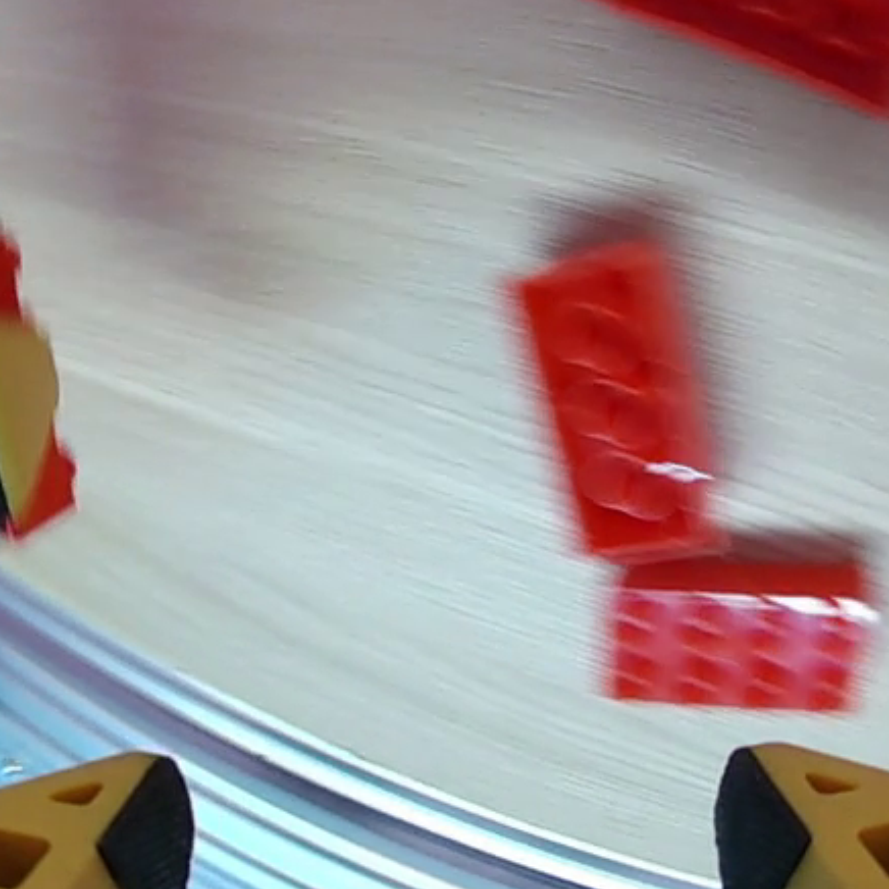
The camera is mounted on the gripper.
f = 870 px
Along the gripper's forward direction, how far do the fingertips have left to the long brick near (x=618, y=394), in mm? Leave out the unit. 94
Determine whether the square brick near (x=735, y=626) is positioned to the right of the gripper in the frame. yes
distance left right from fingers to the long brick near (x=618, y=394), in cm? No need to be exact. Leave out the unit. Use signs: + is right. 3
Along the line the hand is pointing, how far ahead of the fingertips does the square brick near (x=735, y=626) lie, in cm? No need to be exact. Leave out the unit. 7
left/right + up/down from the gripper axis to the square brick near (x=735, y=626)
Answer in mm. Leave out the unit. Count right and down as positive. [63, 46]
